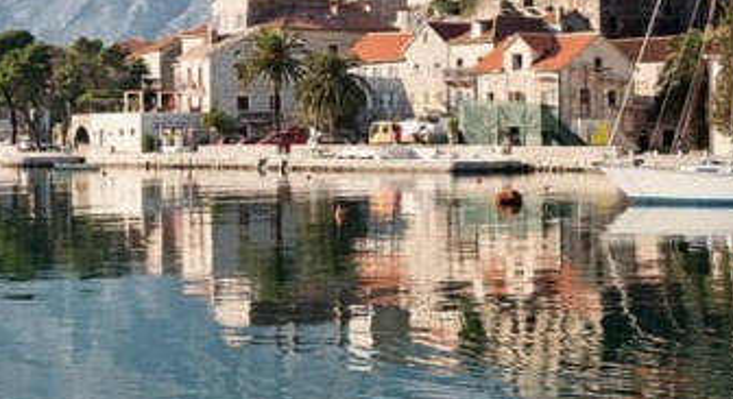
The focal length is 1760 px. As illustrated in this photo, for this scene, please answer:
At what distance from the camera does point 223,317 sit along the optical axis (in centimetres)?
3669

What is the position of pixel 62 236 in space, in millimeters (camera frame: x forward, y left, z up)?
(60593, 10539, -1287)

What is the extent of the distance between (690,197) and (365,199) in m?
16.7

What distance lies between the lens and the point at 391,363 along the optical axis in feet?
97.1

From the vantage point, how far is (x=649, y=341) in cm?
3214

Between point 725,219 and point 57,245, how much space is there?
77.1 feet

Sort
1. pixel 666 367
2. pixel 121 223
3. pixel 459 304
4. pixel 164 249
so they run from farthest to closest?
1. pixel 121 223
2. pixel 164 249
3. pixel 459 304
4. pixel 666 367

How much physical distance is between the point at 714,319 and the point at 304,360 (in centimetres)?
942

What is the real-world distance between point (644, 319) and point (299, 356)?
814 centimetres

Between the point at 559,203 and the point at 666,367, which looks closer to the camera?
the point at 666,367

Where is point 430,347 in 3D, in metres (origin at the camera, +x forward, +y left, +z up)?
(31.25, -1.14, -2.62)

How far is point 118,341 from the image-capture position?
33.2 meters

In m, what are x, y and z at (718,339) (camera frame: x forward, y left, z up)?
(32.26, -6.40, -2.53)

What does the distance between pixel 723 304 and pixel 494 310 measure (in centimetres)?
503

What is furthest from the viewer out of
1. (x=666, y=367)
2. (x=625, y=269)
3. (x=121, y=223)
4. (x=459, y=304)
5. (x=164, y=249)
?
(x=121, y=223)

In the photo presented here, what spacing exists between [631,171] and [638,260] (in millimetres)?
21379

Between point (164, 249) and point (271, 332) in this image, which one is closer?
point (271, 332)

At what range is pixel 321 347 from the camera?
3154cm

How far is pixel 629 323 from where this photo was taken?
34.6 metres

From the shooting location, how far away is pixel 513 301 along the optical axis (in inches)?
1512

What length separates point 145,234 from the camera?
6052 cm

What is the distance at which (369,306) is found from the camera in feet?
124
